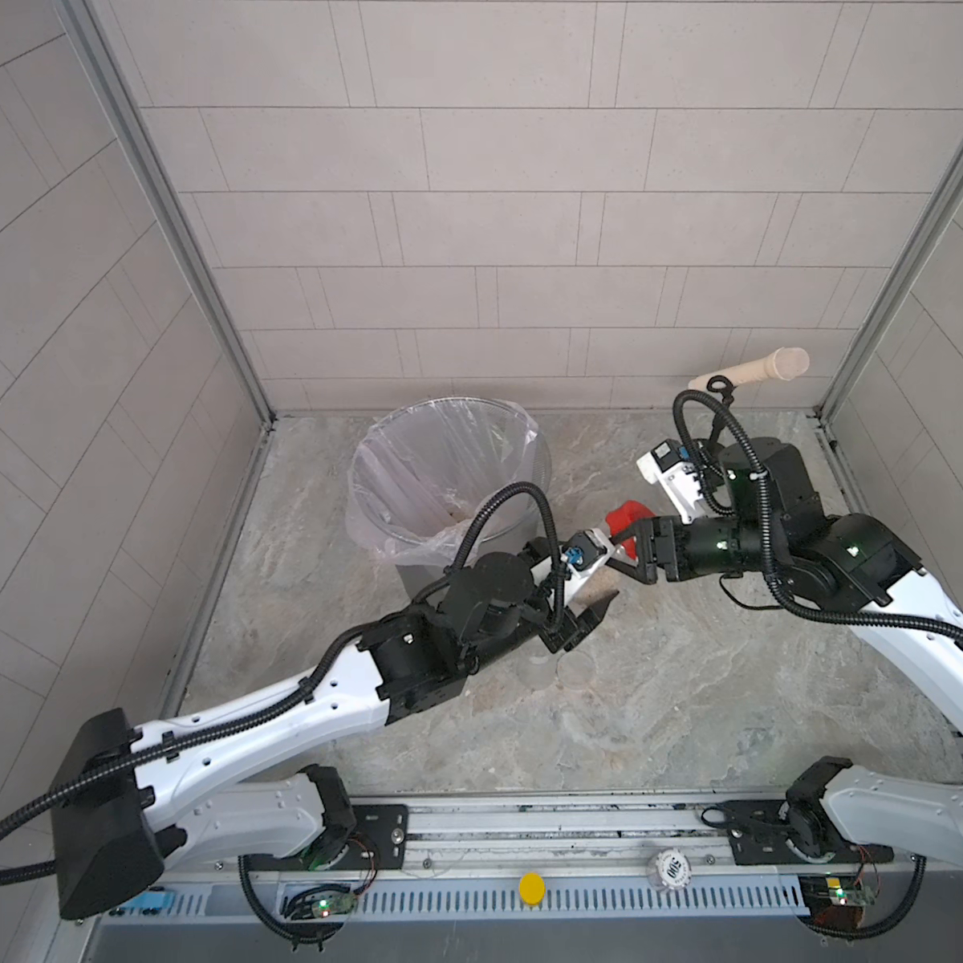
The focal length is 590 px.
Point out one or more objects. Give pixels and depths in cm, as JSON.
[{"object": "beige handle on stand", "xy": [784, 363], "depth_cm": 87.0}, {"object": "clear plastic bin liner", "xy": [419, 473], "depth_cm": 88.9}]
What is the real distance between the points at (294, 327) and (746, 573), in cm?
90.2
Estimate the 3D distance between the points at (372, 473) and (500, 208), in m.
0.470
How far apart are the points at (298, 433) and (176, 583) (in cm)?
37.1
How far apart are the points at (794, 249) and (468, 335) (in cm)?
58.7
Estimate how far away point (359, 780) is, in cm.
78.9
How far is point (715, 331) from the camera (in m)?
1.121
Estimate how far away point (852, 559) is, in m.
0.472
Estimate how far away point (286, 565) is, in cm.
99.2
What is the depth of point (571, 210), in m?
0.942
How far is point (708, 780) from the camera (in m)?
0.790
